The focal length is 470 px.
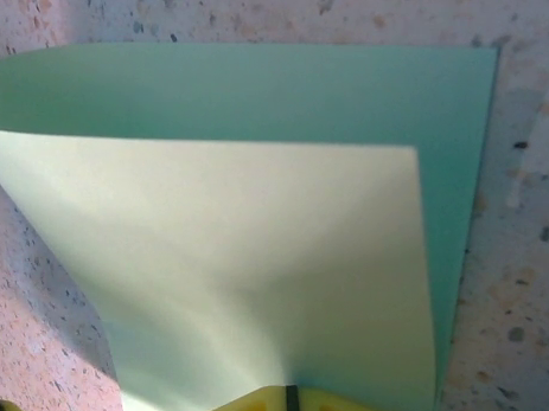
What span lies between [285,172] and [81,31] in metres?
0.06

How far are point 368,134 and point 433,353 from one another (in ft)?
0.11

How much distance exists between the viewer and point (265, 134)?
76 mm

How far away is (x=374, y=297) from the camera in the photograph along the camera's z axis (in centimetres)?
7.2

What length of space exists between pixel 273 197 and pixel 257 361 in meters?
0.04

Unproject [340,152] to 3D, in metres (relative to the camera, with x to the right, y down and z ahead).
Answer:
(0.010, -0.008, 0.068)

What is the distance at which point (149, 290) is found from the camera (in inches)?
4.44

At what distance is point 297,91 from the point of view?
7.0cm

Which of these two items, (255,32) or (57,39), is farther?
(57,39)

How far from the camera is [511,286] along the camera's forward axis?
58mm

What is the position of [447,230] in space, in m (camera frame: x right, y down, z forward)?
(0.023, 0.003, 0.062)

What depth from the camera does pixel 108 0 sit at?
9.4 centimetres

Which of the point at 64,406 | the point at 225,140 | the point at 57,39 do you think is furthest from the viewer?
the point at 64,406

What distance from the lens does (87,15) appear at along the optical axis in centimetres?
10.0

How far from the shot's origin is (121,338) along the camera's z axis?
0.13m

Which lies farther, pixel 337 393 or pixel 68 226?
pixel 68 226

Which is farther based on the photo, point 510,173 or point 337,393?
point 337,393

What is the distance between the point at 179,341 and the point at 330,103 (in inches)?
2.86

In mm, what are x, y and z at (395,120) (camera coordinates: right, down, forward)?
(16, -11, 62)

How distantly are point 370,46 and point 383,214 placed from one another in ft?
0.07

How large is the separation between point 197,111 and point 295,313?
1.58 inches

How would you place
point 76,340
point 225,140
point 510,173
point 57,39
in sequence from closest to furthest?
1. point 510,173
2. point 225,140
3. point 57,39
4. point 76,340

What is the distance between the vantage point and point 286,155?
0.242 ft
